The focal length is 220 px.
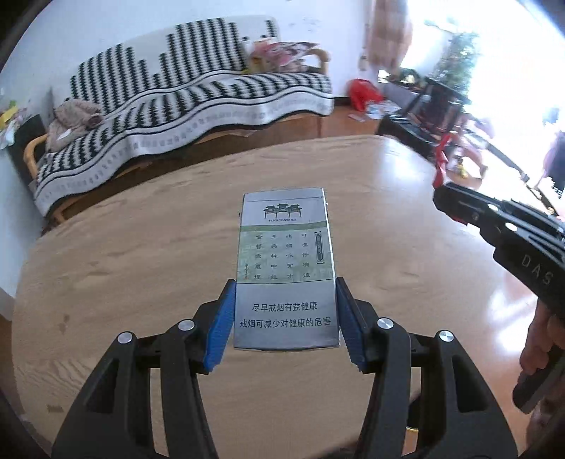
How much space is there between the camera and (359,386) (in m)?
0.19

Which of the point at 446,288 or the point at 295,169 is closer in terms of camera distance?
the point at 446,288

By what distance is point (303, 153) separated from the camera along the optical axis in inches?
18.76

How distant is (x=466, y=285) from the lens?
0.841 ft

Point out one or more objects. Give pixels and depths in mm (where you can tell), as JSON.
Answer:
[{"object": "red ribbon", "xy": [441, 165]}, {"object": "cigarette pack", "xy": [286, 268], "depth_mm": 127}]

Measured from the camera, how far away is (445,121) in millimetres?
1206

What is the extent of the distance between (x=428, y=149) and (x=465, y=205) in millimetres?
1232

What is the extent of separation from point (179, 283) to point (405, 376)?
0.945ft

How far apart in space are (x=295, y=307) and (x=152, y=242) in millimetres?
300

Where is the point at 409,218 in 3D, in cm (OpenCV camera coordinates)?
(22.9, -2.2, 35.1)

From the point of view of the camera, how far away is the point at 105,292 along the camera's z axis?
248mm

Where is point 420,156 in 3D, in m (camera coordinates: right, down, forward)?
(0.392, -0.209, 0.509)

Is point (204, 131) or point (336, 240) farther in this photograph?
point (204, 131)

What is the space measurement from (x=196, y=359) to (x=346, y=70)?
2.51 metres

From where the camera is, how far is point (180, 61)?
92.9cm

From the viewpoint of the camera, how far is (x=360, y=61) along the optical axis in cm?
173.9

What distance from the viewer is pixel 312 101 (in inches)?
39.94

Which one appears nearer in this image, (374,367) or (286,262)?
(374,367)
